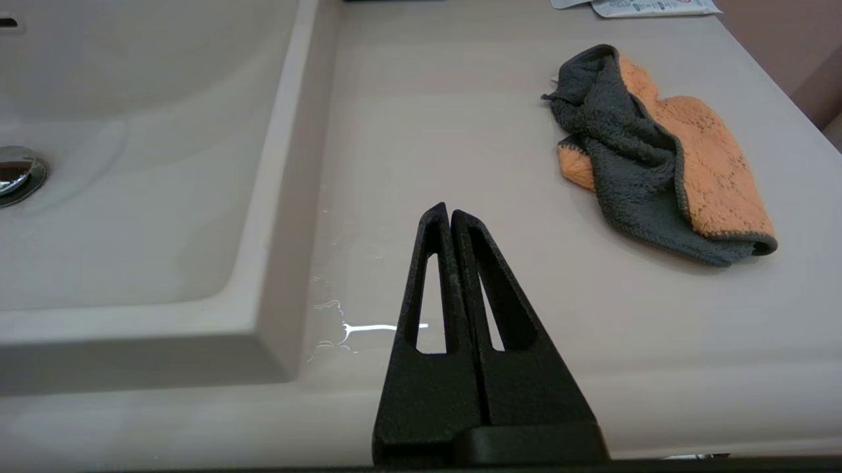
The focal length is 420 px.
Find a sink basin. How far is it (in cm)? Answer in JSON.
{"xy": [153, 89], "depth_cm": 38.9}
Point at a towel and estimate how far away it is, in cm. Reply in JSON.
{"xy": [650, 152], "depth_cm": 27.1}
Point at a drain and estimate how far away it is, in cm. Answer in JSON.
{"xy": [24, 169], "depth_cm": 37.4}
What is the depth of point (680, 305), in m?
0.242
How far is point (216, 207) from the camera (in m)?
0.304
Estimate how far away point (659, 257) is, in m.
0.260
